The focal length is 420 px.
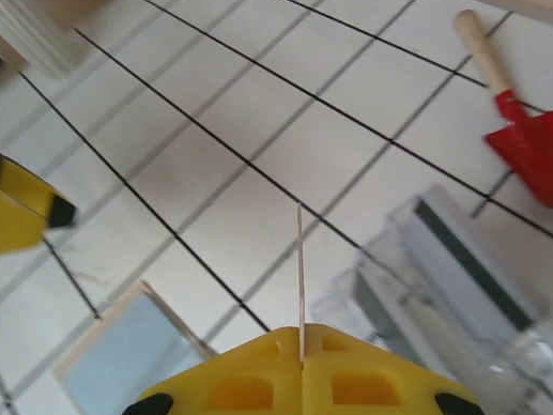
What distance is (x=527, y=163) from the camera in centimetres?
33.5

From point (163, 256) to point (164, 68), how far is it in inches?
10.01

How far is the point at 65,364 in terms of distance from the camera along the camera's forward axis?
0.38 m

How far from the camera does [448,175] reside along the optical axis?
1.177ft

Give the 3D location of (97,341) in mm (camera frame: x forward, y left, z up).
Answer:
(373, 154, -116)

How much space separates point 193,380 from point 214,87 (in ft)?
1.49

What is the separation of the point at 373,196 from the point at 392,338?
137 mm

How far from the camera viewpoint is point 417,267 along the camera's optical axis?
25.1 cm

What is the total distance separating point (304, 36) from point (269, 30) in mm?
50

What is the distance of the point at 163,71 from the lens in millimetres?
526

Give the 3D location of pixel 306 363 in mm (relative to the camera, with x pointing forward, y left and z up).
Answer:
(73, -5, -27)

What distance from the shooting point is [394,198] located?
36.3 centimetres

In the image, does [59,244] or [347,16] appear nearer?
[59,244]

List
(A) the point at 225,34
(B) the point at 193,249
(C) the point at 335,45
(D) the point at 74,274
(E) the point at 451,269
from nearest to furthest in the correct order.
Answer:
(E) the point at 451,269
(B) the point at 193,249
(D) the point at 74,274
(C) the point at 335,45
(A) the point at 225,34

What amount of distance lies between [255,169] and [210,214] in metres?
0.06

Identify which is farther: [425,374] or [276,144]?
[276,144]

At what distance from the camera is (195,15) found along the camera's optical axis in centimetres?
56.0

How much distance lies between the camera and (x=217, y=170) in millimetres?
431

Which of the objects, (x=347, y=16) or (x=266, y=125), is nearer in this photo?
(x=266, y=125)

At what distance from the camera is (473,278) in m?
0.22

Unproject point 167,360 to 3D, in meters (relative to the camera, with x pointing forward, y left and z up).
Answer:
(0.347, 0.088, -0.124)

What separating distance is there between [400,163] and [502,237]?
10.5cm

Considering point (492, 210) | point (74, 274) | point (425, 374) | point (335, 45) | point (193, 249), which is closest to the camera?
point (425, 374)
